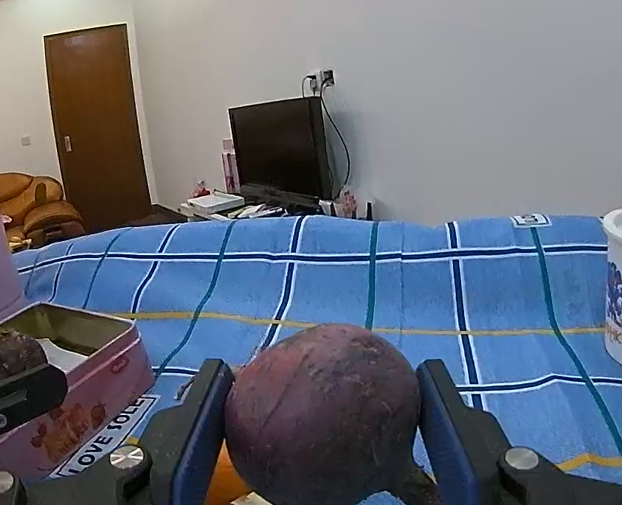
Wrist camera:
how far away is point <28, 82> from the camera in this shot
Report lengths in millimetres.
3476 millimetres.
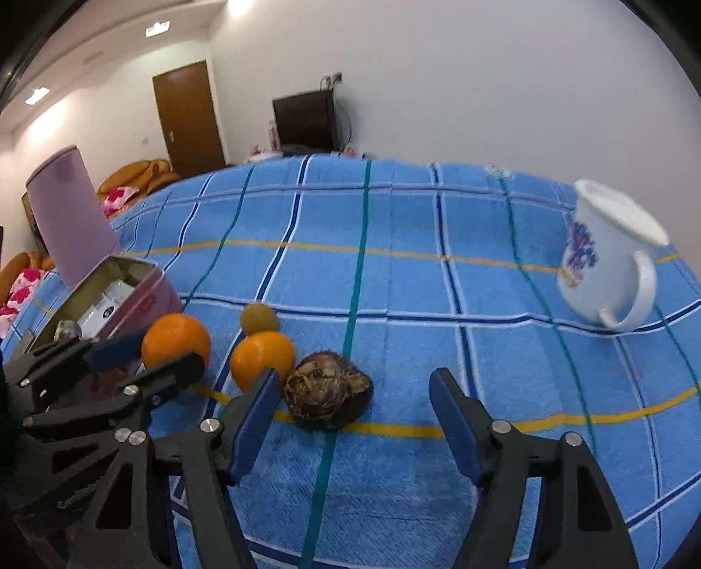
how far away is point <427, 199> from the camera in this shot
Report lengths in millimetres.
252 millimetres.
